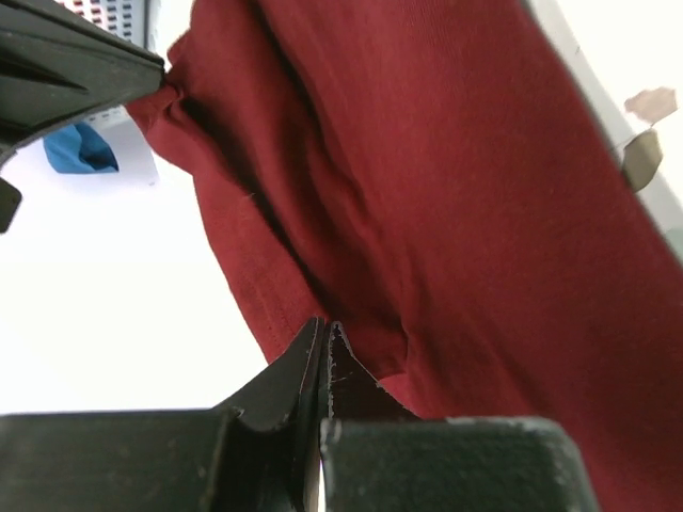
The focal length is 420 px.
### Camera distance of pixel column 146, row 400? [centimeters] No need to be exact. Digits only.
49

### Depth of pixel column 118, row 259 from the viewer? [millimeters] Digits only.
534

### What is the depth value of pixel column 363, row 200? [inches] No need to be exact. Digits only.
7

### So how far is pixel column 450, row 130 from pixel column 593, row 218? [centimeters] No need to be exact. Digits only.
5

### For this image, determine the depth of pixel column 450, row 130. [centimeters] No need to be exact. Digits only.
12

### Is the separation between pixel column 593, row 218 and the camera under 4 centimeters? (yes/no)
No

